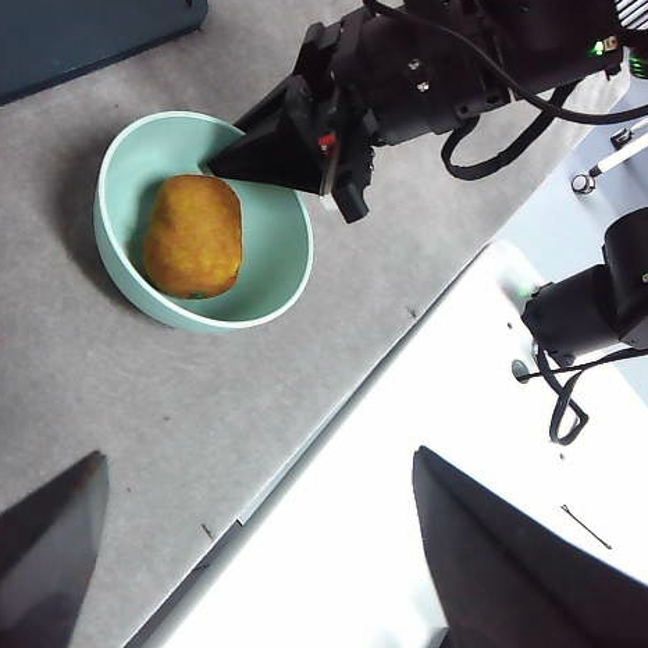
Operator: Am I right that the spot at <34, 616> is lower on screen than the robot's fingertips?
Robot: Yes.
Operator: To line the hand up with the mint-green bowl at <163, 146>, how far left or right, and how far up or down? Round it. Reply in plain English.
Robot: To point right at the mint-green bowl at <163, 146>, I need to shift 0.06 m left and 0.04 m up.
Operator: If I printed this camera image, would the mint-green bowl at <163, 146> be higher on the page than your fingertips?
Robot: Yes.
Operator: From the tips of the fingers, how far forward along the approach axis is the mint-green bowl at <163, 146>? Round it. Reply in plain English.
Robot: Only counting the approach direction, the mint-green bowl at <163, 146> is forward of the fingertip plane by 0.25 m.
